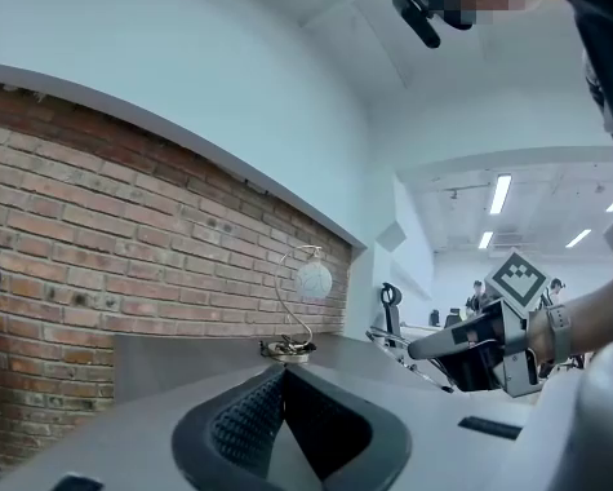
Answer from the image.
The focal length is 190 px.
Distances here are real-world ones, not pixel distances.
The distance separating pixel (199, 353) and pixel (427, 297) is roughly 221.4 in.
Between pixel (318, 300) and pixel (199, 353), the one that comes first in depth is pixel (199, 353).
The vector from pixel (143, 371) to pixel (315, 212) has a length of 39.0 in.
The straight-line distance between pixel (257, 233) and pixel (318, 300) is 23.6 in.
